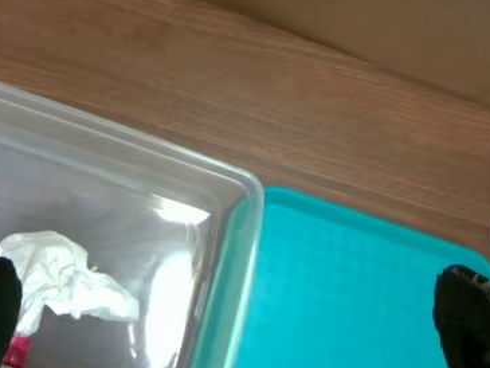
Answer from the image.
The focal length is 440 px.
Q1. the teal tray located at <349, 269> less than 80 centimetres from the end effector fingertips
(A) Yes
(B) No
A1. A

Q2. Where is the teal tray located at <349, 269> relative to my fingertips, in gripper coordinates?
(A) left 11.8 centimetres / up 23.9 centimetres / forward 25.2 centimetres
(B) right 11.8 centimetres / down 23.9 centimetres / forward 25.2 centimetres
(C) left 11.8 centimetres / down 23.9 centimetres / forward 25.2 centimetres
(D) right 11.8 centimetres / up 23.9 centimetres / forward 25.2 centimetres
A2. B

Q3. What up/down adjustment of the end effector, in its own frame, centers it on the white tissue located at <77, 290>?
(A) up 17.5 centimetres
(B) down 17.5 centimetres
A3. B

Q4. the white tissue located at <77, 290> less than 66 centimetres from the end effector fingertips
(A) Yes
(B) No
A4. A

